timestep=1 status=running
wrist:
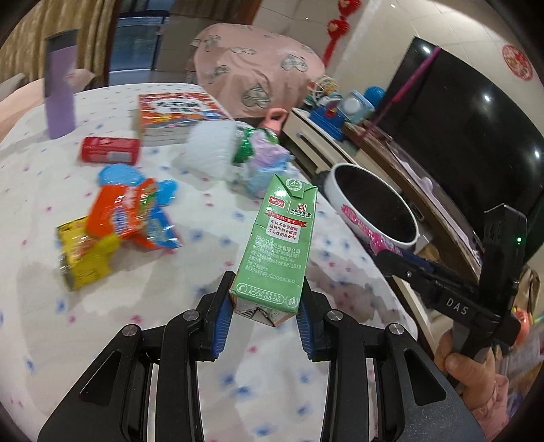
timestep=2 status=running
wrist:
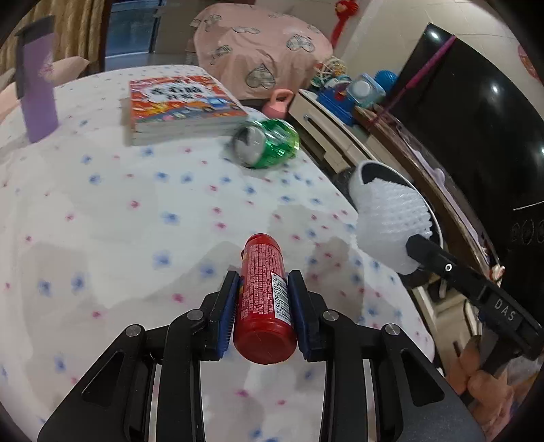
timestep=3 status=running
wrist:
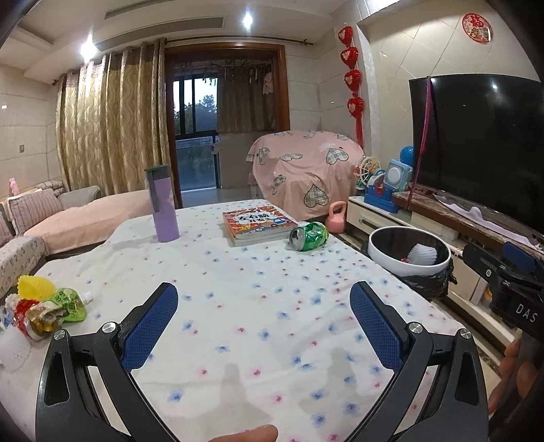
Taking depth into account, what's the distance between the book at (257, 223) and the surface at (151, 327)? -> The direct distance between the book at (257, 223) and the surface at (151, 327) works out to 46.3 centimeters.
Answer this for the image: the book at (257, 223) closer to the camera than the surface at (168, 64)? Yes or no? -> yes
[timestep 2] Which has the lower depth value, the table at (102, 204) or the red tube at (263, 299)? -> Comparing the table at (102, 204) with the red tube at (263, 299), the nearer to the camera is the red tube.
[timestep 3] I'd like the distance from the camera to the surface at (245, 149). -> The distance from the camera to the surface at (245, 149) is 359.3 centimeters.
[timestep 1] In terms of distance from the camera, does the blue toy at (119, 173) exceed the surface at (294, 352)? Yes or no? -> yes
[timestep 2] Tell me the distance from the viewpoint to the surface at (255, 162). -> The distance between the camera and the surface at (255, 162) comes out to 23.6 centimeters.
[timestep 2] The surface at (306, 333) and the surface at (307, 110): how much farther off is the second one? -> With the surface at (306, 333) set to zero depth, the surface at (307, 110) sits at 110.7 centimeters.
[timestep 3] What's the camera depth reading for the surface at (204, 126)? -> Relative to the camera, the surface at (204, 126) sits at a depth of 345.6 centimeters.
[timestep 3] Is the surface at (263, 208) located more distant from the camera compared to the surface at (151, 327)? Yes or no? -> yes
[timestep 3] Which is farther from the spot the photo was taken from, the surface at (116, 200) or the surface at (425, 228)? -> Between the surface at (116, 200) and the surface at (425, 228), the greater distance from the camera belongs to the surface at (116, 200).
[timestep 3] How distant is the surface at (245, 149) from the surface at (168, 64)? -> The direct distance between the surface at (168, 64) and the surface at (245, 149) works out to 206.1 centimeters.
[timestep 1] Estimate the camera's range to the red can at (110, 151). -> The camera sees the red can at (110, 151) at a depth of 20.7 centimeters.
